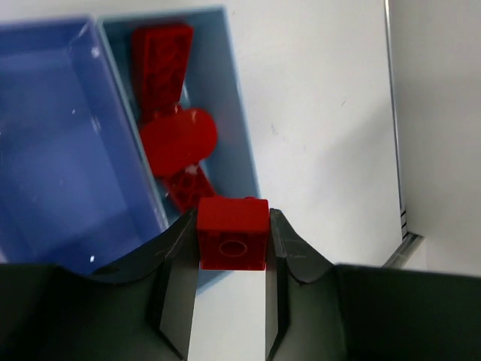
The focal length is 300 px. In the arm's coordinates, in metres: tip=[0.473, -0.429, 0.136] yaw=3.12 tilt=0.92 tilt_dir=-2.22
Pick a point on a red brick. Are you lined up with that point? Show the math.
Red brick: at (231, 233)
Spot straight below the gripper: (158, 187)
Gap right in the image ≈ -0.011 m (measured in the arm's xy plane; from this camera angle, the point appears right of the landing spot)
Gap up in the image ≈ -0.001 m
Image right, in the arm's axes = (cos(yaw), sin(yaw)) = (cos(3.12), sin(3.12)) = (-1.000, 0.022)
Image up, in the arm's axes = (-sin(yaw), cos(yaw)) = (-0.022, -1.000)
Move = gap right × image right + gap up × image up = -0.011 × (-1.000, 0.022) + (-0.001) × (-0.022, -1.000) = (0.011, 0.001) m
Goal = tip + move = (0.473, -0.429) + (0.011, 0.001) = (0.484, -0.428) m
Distance to move = √(0.011² + 0.001²) = 0.011 m
Lined up (within 0.02 m)? 0.011 < 0.02, so yes
